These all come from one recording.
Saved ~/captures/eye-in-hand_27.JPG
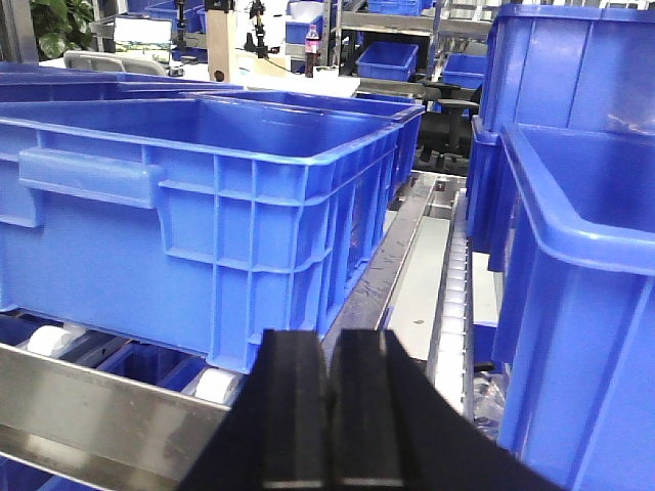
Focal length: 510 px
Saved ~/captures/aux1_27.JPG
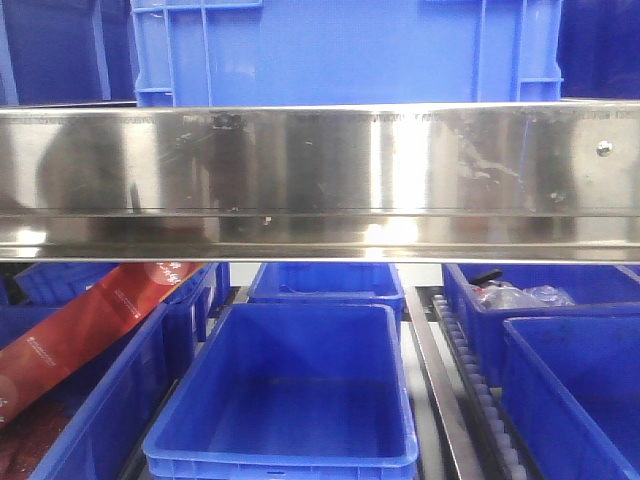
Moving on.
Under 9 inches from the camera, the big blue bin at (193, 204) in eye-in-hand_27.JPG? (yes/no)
no
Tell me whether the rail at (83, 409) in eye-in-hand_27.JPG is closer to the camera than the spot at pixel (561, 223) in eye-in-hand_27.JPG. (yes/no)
no
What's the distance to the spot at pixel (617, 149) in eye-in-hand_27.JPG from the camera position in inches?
around 25.2 inches
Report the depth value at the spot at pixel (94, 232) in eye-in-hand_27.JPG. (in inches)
around 14.6 inches
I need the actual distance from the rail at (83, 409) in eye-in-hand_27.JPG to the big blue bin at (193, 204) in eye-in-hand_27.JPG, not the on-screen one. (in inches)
around 6.0 inches
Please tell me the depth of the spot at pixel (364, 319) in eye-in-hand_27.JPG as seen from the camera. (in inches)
around 17.5 inches
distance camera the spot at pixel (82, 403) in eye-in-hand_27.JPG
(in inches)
around 13.3 inches
